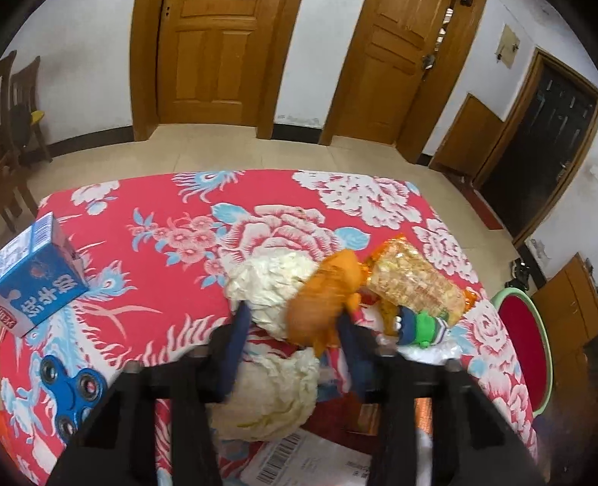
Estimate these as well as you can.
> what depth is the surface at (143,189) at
Roughly 220 millimetres
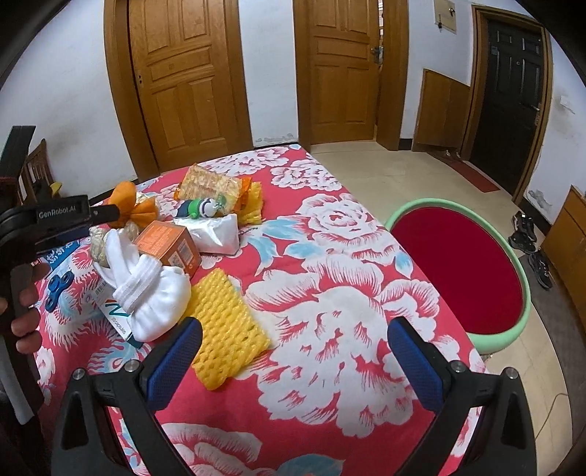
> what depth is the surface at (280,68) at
Roughly 1159 millimetres
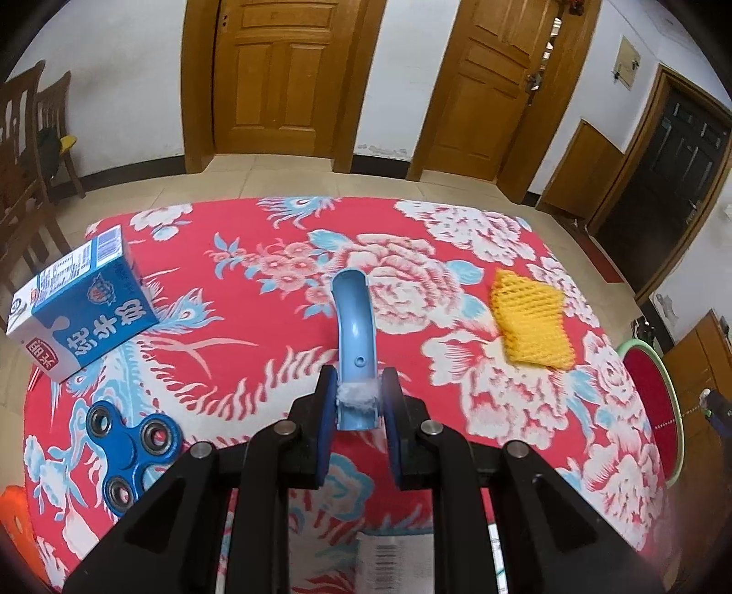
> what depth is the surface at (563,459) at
Roughly 141 millimetres
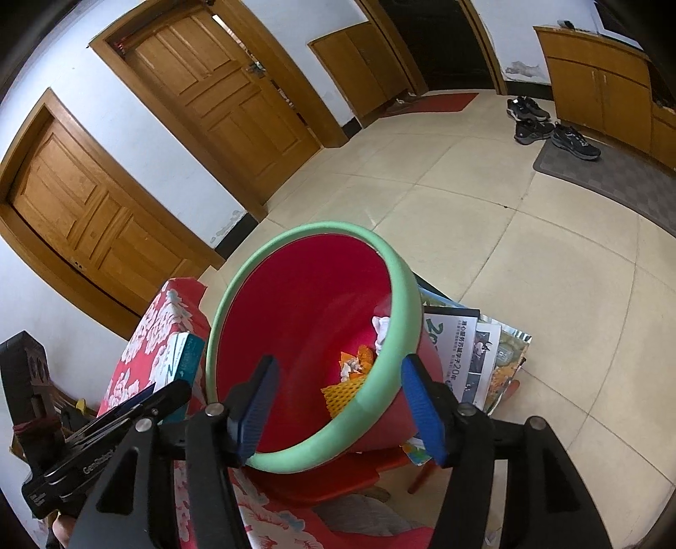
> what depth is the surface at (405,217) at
Roughly 1013 millimetres
